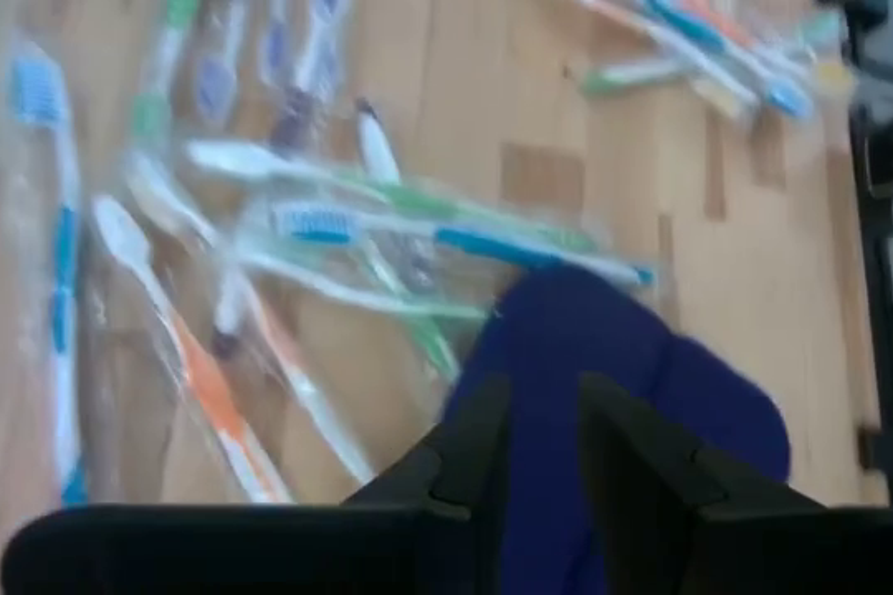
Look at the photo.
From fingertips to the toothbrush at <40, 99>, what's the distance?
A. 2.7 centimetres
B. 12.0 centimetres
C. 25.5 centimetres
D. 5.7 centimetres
C
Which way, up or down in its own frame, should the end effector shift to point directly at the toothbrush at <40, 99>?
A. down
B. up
B
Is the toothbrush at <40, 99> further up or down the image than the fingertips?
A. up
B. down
A
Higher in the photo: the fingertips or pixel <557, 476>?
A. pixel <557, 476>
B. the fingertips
B
